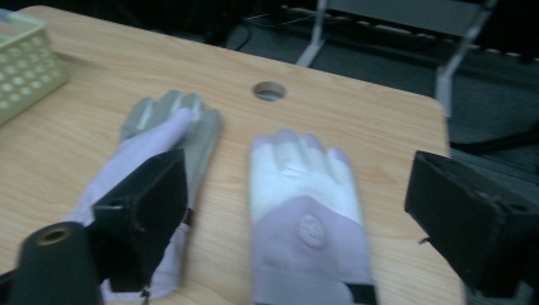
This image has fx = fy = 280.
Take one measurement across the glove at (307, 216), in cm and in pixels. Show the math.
True size ≈ 9.8 cm
Endpoints: (252, 218), (362, 215)
Size in pixels = sqrt((362 - 252)^2 + (218 - 215)^2) = 110 px
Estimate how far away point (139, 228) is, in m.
0.065
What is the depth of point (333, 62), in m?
1.585
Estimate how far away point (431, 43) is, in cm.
178.9
